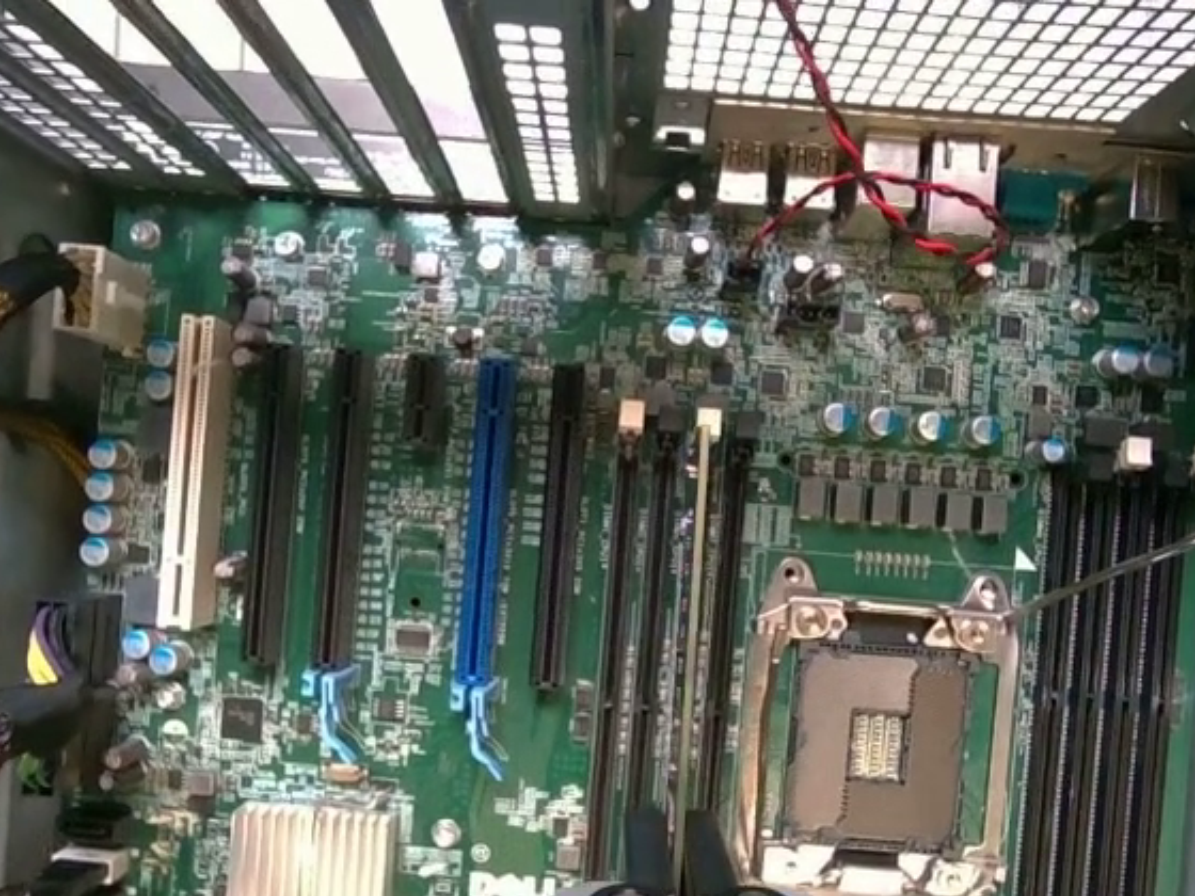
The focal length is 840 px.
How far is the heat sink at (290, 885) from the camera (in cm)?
23.1
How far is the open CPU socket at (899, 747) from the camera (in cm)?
24.4
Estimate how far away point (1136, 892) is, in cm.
23.7
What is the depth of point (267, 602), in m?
0.23
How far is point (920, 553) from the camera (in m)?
0.24
